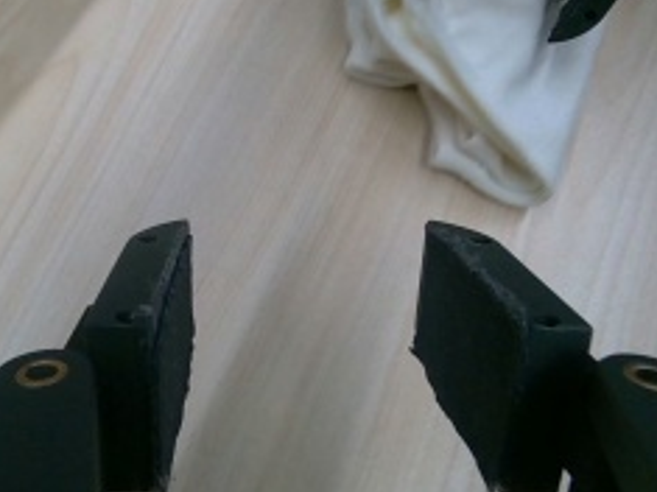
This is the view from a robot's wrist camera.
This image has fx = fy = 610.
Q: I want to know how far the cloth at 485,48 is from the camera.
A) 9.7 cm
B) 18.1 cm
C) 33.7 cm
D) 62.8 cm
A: B
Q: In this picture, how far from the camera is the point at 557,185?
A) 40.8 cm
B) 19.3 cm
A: B
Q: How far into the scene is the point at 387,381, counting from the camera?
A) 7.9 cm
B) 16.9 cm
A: B
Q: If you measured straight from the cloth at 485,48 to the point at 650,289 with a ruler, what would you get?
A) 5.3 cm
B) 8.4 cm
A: B
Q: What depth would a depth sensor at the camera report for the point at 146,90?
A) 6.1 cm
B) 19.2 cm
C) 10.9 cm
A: B
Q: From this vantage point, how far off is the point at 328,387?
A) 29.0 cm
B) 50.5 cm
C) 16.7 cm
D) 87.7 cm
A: C
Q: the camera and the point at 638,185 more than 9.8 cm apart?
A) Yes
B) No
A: A
